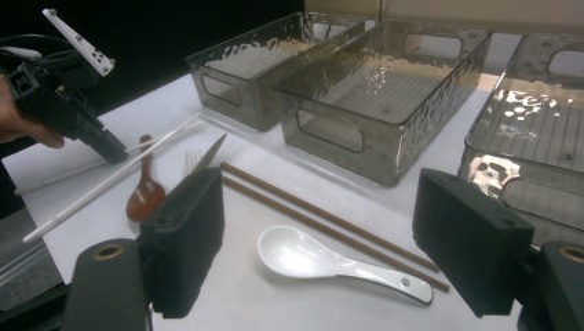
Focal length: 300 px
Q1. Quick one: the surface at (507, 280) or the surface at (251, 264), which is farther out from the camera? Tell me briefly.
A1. Looks like the surface at (251, 264).

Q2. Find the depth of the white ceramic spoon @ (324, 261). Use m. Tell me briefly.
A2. It's about 0.239 m away.

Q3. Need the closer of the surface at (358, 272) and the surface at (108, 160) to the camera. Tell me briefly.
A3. That's the surface at (358, 272).

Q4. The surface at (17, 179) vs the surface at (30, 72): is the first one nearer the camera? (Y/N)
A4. N

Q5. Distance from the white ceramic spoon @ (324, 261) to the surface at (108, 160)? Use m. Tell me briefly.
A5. roughly 0.312 m

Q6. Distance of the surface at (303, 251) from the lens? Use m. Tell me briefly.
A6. Estimated at 0.249 m.

